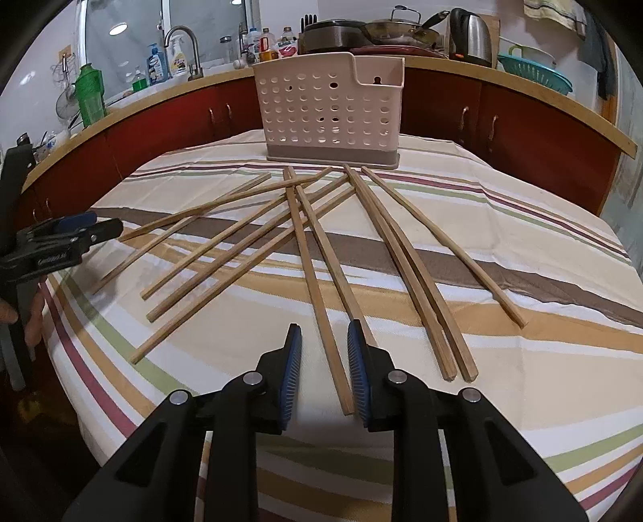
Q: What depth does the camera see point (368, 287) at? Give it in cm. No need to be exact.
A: About 15 cm.
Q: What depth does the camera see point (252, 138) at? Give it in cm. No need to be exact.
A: Close to 50 cm.
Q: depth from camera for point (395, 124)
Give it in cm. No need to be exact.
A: It's roughly 24 cm from the lens.
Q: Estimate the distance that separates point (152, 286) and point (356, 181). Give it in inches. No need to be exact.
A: The distance is about 8 in.
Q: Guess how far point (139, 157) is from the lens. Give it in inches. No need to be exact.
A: The depth is 23 in.
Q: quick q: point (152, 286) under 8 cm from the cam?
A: nope
